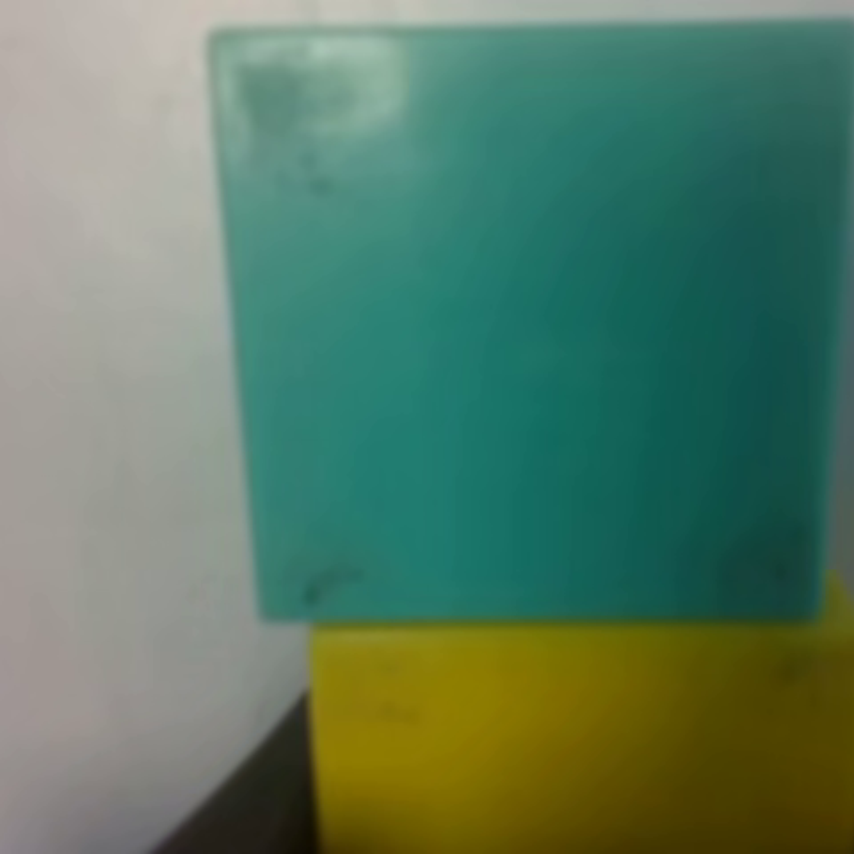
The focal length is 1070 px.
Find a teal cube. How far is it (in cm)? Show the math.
Location: (534, 322)
Endpoints: (233, 329), (837, 319)
Span in the image = sqrt((837 - 233)**2 + (329 - 319)**2) = 604 px
True span ~ 4.2 cm
Depth = focal length * true span / span in the image = 1070 * 4.2 / 604 = 7.4 cm
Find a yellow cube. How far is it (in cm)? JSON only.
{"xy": [586, 741], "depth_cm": 8.3}
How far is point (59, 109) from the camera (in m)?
0.10
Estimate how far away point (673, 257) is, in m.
0.07
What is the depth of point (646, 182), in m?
0.07
